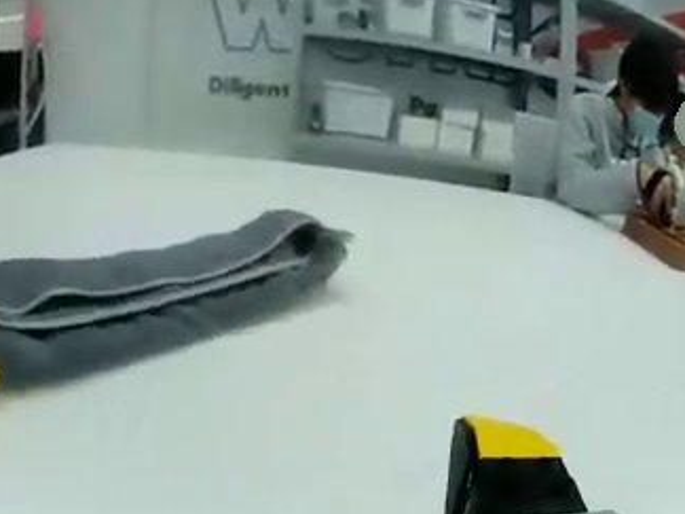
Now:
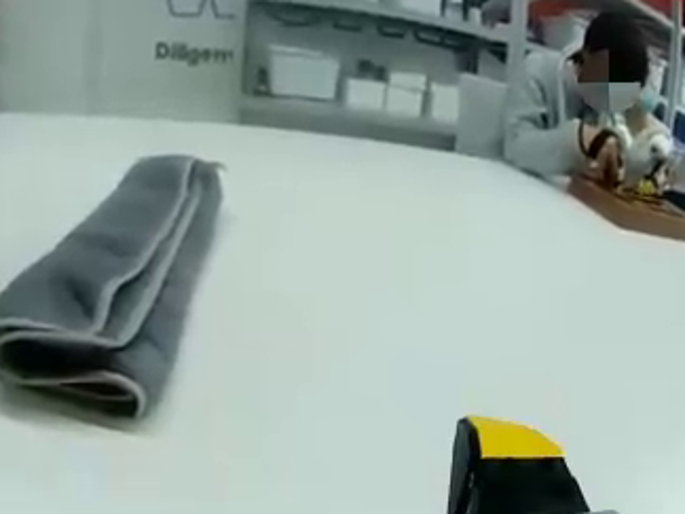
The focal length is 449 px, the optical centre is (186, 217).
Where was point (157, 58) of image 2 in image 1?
[210, 92]
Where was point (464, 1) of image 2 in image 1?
[514, 35]
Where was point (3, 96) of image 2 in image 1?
[54, 125]
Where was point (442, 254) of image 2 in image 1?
[512, 303]
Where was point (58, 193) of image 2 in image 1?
[124, 231]
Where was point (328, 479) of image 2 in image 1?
out of view
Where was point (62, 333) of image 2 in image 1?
moved
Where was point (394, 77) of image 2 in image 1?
[446, 114]
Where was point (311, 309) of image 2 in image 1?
[394, 363]
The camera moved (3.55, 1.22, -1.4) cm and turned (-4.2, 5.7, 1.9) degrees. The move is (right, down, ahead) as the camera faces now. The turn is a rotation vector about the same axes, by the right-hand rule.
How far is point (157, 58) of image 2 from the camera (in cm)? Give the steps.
In image 1: (210, 92)
Lens distortion: too large to triangulate
Estimated depth ~ 273.1 cm
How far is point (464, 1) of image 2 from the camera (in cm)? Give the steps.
In image 1: (514, 35)
Lens distortion: too large to triangulate
Estimated depth ~ 224.8 cm
